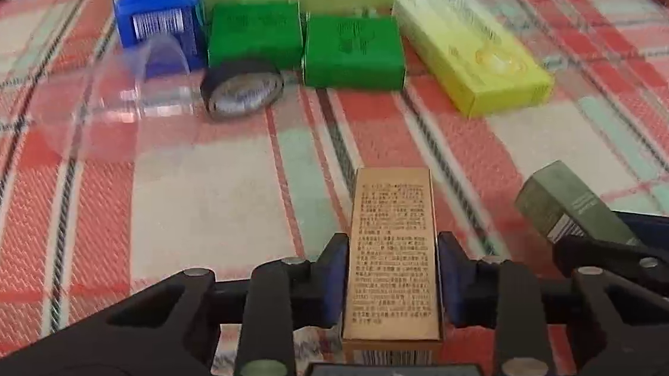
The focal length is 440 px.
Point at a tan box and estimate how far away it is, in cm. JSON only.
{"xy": [391, 313], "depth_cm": 12.0}
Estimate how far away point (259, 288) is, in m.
0.087
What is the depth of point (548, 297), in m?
0.093
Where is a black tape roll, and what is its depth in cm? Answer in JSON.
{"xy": [238, 87], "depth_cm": 23.2}
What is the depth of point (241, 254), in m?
0.184
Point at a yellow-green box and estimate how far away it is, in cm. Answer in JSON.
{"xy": [483, 68], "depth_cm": 27.4}
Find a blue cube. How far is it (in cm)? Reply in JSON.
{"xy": [159, 0], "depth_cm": 22.6}
